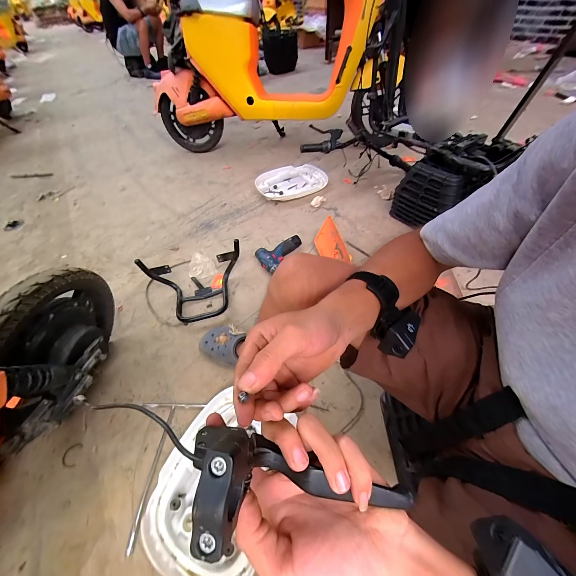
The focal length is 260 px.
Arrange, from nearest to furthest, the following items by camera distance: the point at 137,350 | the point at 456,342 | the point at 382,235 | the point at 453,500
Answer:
the point at 453,500 < the point at 456,342 < the point at 137,350 < the point at 382,235

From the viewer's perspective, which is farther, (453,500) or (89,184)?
(89,184)

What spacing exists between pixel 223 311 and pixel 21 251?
1048 millimetres

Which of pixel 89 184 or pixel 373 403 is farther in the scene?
pixel 89 184

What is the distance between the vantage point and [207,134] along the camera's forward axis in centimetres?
163.6

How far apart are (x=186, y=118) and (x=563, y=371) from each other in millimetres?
1797

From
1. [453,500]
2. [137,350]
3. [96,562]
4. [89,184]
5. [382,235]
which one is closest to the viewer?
[453,500]

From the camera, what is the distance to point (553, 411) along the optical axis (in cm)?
22.4

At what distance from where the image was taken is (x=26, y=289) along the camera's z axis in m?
0.493

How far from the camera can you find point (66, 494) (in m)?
0.586

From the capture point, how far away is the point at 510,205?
0.243 metres

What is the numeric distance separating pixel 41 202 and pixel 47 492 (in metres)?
1.426

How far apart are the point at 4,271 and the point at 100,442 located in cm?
90.2

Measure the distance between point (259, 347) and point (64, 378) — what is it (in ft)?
1.716

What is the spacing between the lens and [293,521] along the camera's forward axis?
0.563 feet

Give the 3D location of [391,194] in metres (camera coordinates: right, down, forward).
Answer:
(0.493, -0.443, 1.221)

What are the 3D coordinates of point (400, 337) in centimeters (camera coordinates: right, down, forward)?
(12.1, 5.3, 27.7)

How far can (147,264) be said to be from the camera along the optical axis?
1.029 m

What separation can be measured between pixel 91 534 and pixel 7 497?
0.223m

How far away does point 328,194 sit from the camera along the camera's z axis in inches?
49.89

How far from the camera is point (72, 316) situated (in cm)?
61.4

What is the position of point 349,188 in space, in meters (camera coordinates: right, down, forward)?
(0.311, -0.509, 1.305)

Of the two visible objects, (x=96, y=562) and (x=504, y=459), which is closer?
(x=504, y=459)
